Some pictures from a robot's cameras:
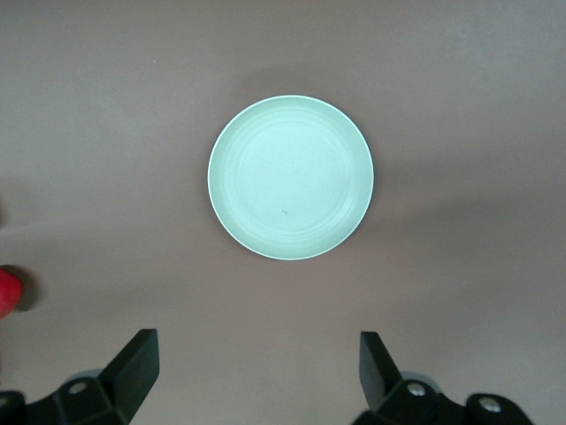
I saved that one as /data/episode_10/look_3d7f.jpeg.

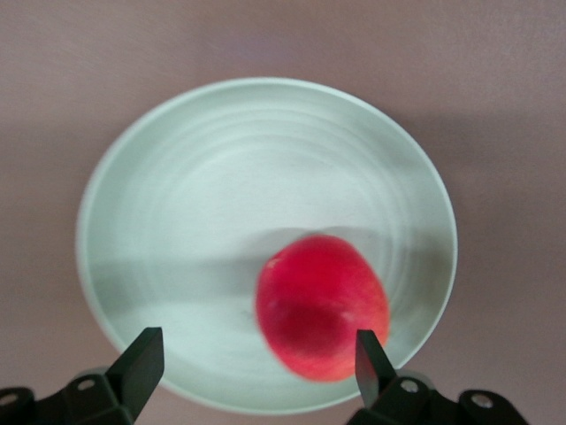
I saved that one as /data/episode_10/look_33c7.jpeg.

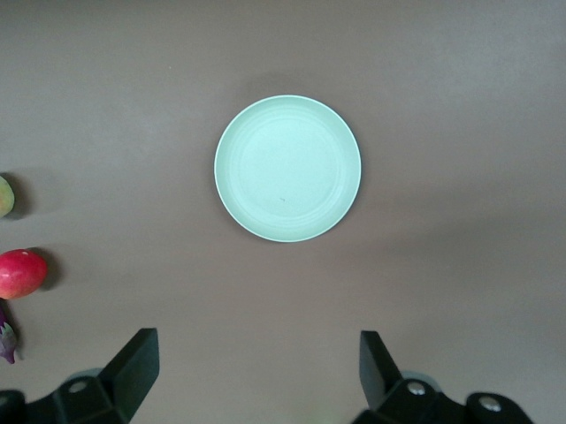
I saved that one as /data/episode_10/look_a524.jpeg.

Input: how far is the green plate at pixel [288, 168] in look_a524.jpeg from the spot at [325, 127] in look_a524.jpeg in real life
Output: 8.5 cm
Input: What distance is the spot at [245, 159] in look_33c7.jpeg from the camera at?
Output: 20.4 cm
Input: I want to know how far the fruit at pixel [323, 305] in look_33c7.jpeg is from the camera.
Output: 17.2 cm
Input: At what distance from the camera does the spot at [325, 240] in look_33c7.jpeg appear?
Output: 20.7 cm
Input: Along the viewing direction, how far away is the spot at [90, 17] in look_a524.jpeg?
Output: 51.1 cm
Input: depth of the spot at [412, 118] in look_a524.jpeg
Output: 53.3 cm
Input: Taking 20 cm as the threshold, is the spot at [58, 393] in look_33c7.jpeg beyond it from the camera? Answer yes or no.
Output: no
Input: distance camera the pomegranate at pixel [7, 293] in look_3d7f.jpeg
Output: 48.6 cm
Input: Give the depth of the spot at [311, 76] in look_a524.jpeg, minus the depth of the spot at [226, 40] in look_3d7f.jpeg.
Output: 7.8 cm
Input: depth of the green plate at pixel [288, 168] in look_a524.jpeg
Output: 54.6 cm
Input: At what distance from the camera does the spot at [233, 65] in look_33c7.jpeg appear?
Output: 19.1 cm
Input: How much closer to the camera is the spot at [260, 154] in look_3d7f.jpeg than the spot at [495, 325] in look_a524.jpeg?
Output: 11.7 cm
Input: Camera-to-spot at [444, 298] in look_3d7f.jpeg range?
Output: 53.1 cm
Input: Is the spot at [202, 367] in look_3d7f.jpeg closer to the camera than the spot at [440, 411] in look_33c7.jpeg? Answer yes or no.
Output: no
